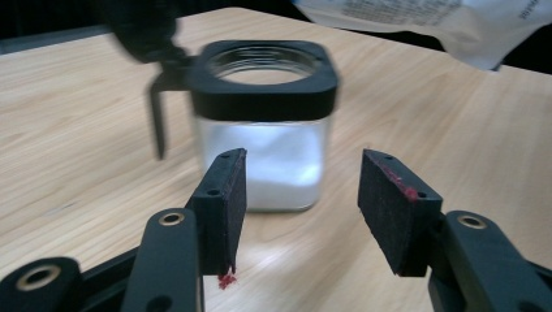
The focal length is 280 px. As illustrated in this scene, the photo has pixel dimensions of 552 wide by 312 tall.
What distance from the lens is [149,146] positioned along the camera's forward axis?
22.6 centimetres

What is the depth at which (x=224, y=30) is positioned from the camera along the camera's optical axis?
476 millimetres

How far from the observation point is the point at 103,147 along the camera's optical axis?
224 millimetres

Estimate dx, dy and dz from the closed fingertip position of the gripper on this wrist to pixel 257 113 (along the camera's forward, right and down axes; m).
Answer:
(0.013, -0.018, -0.026)

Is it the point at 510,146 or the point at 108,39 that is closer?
the point at 510,146

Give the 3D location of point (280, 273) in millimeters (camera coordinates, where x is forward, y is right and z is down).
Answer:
(144, 2, 60)

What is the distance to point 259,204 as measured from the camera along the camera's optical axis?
0.169m

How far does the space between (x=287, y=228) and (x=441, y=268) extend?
0.350 ft

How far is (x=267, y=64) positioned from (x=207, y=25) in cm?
39.3

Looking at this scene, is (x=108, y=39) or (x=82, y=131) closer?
(x=82, y=131)

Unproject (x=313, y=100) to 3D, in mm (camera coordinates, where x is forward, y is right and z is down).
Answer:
(124, 16, -24)

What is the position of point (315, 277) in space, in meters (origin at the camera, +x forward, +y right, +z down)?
(0.143, 0.020, 0.062)

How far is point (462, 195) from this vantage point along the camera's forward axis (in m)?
0.187

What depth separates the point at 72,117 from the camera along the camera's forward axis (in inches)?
10.16

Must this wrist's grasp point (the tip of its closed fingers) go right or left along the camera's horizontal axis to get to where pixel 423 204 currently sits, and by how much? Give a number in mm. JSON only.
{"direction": "right", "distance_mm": 27}

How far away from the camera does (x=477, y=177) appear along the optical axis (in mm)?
201

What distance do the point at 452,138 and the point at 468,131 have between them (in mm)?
21

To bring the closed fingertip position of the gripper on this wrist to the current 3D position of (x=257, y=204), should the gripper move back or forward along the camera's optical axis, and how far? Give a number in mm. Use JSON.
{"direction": "forward", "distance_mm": 55}

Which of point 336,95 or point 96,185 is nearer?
point 336,95

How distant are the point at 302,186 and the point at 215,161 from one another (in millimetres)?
77

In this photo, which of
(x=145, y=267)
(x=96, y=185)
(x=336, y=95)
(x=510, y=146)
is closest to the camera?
(x=145, y=267)

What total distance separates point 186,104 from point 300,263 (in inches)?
7.75

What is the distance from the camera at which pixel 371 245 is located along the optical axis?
0.517 feet

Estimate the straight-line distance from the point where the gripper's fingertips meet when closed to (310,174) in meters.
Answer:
0.046

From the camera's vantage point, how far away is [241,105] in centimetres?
12.4

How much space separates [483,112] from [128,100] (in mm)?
351

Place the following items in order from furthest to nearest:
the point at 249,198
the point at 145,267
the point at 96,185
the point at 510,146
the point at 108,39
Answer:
the point at 108,39 → the point at 510,146 → the point at 96,185 → the point at 249,198 → the point at 145,267
